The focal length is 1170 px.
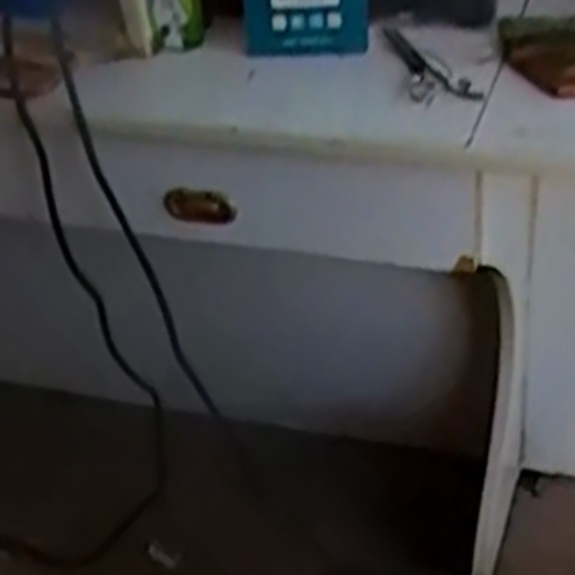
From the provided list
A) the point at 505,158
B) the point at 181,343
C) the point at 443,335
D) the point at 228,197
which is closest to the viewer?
the point at 505,158

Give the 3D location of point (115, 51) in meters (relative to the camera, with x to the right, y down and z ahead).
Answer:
(-0.167, -0.229, 1.183)

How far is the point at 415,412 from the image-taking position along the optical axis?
166.8 cm

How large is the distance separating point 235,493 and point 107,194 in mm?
597

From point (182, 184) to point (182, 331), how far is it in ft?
1.039

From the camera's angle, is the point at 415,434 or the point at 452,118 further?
the point at 415,434

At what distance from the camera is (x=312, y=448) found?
5.424 ft

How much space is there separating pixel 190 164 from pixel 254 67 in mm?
115

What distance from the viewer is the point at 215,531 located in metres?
1.650

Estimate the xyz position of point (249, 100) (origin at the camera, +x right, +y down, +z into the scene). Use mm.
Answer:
(-34, -171, 1101)

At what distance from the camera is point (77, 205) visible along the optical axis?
4.002 feet

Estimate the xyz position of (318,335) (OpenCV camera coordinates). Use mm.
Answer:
(40, 62, 1521)

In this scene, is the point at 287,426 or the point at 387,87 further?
the point at 287,426

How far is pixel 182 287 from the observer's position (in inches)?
53.41

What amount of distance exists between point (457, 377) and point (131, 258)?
56.7 centimetres

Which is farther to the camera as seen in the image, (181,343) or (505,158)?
(181,343)

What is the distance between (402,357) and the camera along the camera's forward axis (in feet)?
5.232

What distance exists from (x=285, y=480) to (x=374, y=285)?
0.344 metres

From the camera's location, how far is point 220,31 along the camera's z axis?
1.206 meters

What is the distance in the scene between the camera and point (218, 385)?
1.509 metres

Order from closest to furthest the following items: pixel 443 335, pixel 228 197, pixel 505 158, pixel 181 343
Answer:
pixel 505 158, pixel 228 197, pixel 181 343, pixel 443 335

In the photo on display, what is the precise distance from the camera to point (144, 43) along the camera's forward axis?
119.4 centimetres

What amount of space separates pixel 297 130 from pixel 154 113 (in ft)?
0.465
